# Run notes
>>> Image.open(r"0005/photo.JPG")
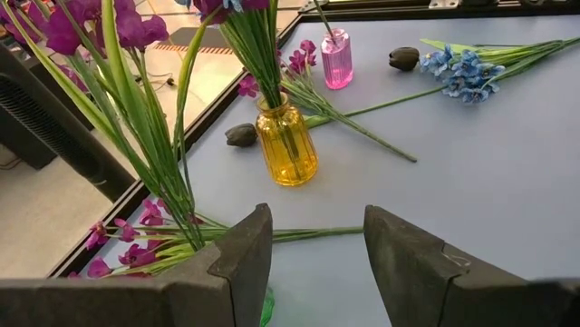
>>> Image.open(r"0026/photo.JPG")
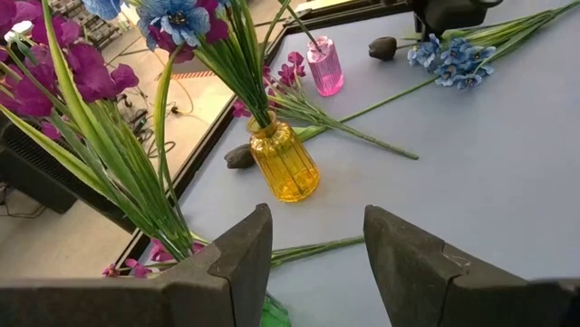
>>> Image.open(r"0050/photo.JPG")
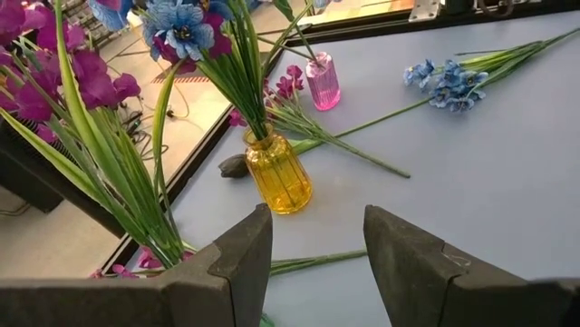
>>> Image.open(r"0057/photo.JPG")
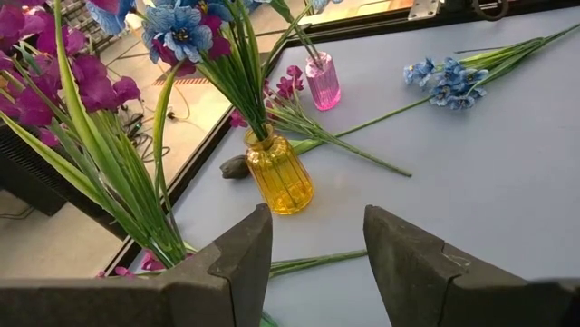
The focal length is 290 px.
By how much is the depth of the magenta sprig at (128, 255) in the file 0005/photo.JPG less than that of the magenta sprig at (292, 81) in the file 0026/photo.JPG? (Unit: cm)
21.6
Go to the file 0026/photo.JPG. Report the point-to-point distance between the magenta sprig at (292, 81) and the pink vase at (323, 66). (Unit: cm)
7.8
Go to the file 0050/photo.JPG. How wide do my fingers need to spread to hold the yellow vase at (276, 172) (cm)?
5.7
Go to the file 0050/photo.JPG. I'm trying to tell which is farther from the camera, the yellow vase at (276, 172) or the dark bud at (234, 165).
dark bud
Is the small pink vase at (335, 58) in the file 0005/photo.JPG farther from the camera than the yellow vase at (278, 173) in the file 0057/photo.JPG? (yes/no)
yes
